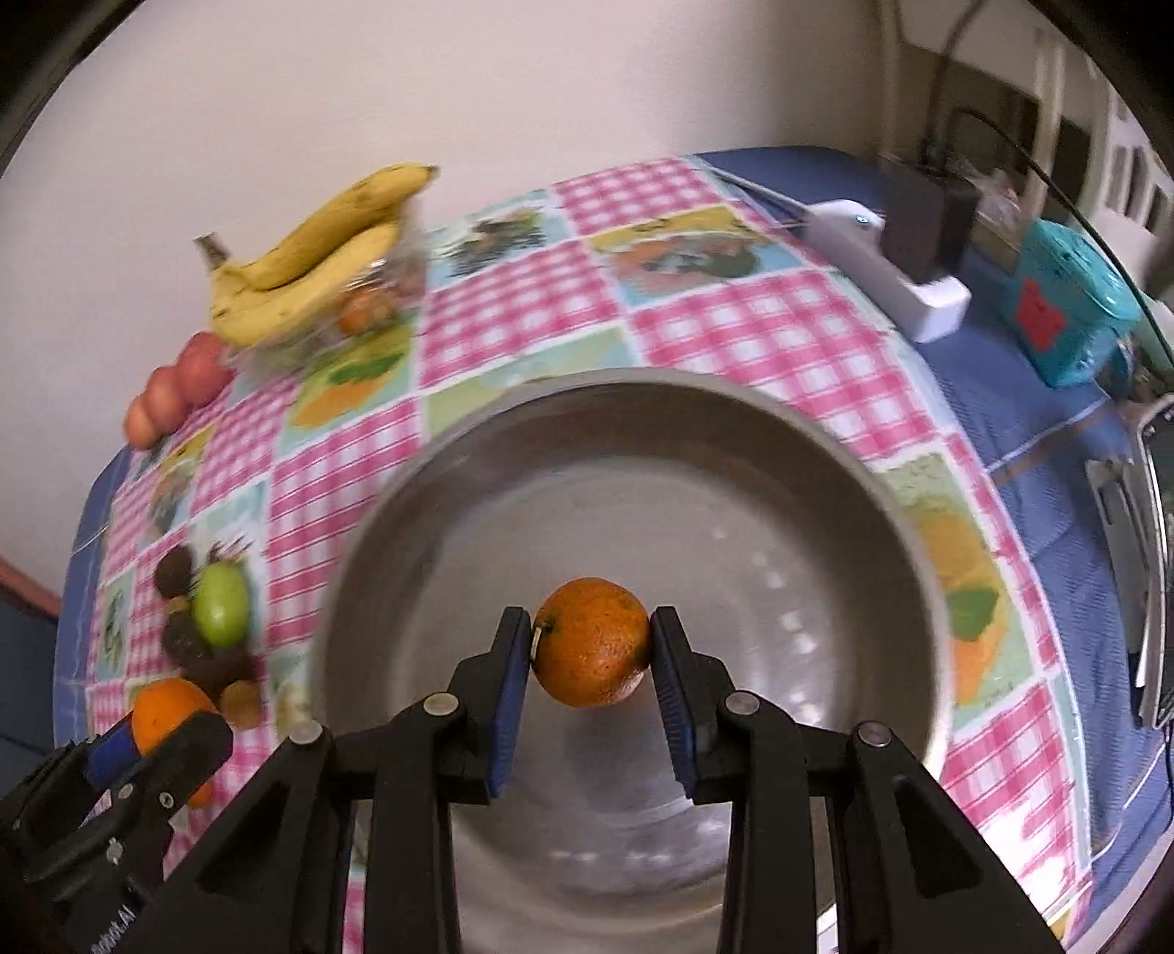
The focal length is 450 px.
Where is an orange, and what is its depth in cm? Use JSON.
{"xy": [593, 641], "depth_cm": 10.1}
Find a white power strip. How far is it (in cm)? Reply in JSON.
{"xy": [845, 230], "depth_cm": 20.7}
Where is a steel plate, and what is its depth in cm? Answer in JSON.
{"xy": [695, 492], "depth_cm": 18.1}
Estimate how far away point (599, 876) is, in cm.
12.3
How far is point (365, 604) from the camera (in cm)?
17.3
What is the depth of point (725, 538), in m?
0.171
